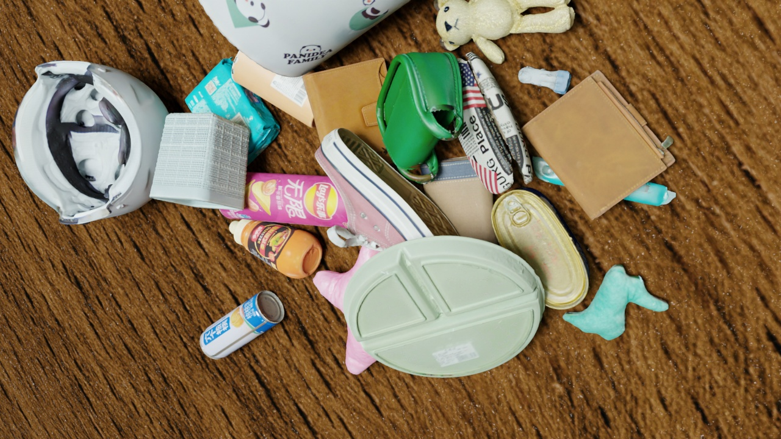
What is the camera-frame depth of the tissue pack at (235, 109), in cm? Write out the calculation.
Edge pixels: (203, 77), (270, 143)
Physical span parallel to the image plane ≈ 13.1 cm
Apparent span = sqrt((270 - 203)^2 + (143 - 77)^2) = 94 px
Focal length ≈ 560 px
Distance from the camera = focal length * physical span / apparent span = 560 * 13.1 / 94 = 78.0 cm
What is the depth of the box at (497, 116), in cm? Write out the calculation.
Edge pixels: (468, 54), (526, 183)
Physical span parallel to the image plane ≈ 15.9 cm
Apparent span = sqrt((526 - 468)^2 + (183 - 54)^2) = 141 px
Distance from the camera = focal length * physical span / apparent span = 560 * 15.9 / 141 = 63.1 cm
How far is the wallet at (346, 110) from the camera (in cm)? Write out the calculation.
Edge pixels: (379, 57), (379, 154)
Physical span parallel to the image plane ≈ 12.0 cm
Apparent span = 154 - 57 = 97 px
Distance from the camera = focal length * physical span / apparent span = 560 * 12.0 / 97 = 69.3 cm
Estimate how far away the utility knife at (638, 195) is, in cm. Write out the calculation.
Edge pixels: (533, 167), (673, 199)
Physical span parallel to the image plane ≈ 16.1 cm
Apparent span = sqrt((673 - 533)^2 + (199 - 167)^2) = 144 px
Distance from the camera = focal length * physical span / apparent span = 560 * 16.1 / 144 = 62.6 cm
